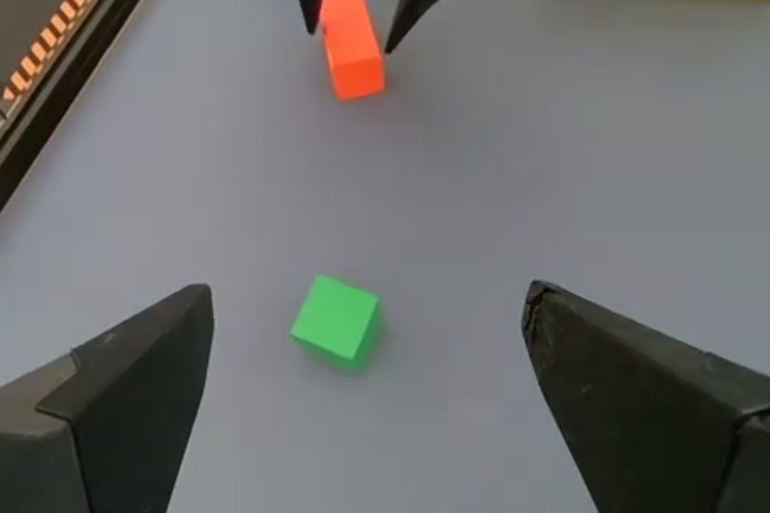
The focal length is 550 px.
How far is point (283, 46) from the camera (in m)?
0.363
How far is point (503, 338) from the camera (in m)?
0.247
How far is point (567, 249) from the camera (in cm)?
26.3
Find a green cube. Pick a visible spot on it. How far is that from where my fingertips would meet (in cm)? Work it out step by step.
Where the fingertips would meet: pixel (369, 318), depth ~ 11.0 cm
Green cube: pixel (335, 318), depth ~ 23.3 cm
Ahead = object depth - fingertip depth = 23.3 - 11.0 = 12.3 cm
Right of the fingertips ~ -0.3 cm
Down from the fingertips ~ 2.2 cm
Total distance = sqrt(ahead**2 + right**2 + down**2) = sqrt(12.3**2 + (-0.3)**2 + 2.2**2) = 12.5 cm
